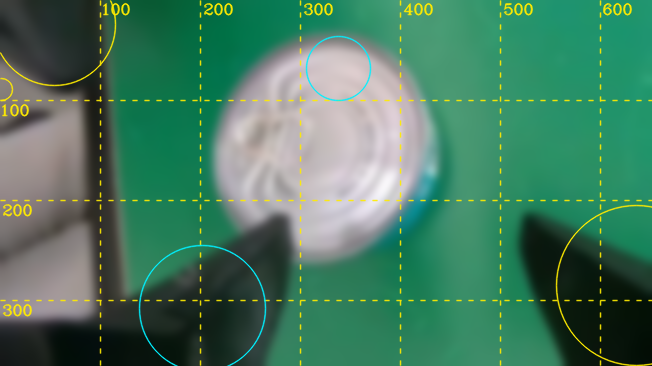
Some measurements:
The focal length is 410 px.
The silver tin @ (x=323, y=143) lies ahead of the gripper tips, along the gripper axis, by 55mm.
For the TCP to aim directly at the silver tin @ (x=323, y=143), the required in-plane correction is 32mm to the left and 9mm up.
